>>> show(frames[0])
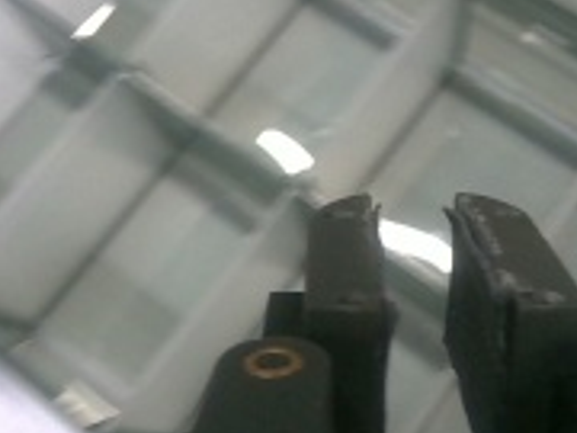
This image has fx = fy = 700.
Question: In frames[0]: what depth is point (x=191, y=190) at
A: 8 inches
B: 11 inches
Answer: A

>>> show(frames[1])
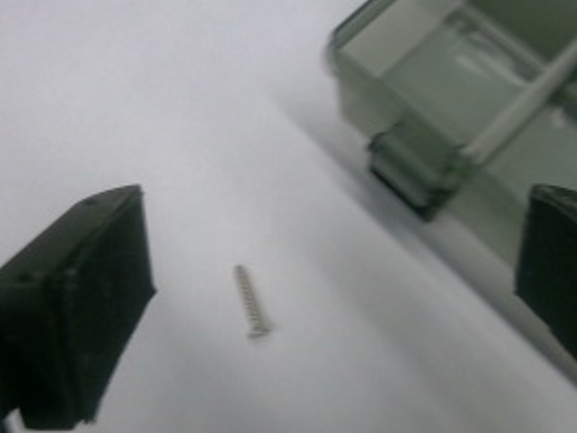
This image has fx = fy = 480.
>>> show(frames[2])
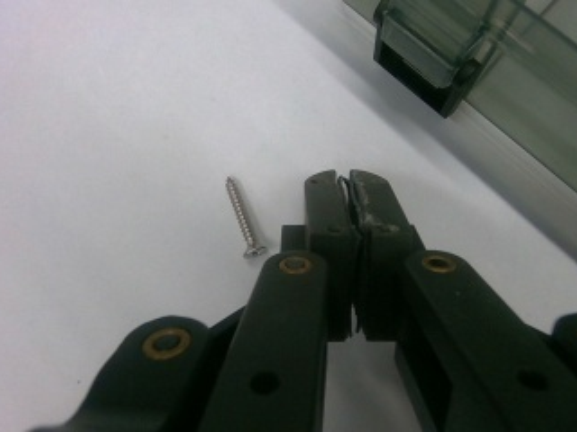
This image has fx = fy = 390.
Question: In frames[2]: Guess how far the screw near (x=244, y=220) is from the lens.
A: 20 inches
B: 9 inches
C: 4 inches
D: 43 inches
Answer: C

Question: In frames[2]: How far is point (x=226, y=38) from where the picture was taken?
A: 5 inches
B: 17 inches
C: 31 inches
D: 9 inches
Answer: A

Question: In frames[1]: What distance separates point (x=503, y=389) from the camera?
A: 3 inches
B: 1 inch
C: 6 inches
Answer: C

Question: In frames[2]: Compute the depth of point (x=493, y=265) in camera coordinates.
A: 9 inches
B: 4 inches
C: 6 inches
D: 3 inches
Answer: B

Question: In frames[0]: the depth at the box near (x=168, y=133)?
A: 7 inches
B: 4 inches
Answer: A

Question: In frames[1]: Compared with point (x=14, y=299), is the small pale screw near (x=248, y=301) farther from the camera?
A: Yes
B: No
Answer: A

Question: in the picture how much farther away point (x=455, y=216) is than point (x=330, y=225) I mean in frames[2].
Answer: 1 inch

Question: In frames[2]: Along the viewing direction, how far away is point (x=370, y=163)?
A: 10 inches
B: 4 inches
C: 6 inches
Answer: B

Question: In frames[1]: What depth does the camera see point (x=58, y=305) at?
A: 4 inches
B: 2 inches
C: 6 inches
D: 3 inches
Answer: D

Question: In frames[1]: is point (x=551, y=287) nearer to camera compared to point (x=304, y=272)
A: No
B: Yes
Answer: B

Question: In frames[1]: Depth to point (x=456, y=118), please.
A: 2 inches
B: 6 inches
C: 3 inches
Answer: B

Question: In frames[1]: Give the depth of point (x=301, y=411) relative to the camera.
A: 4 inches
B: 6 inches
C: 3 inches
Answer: B

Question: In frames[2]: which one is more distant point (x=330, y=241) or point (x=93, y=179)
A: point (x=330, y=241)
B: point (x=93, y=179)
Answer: B

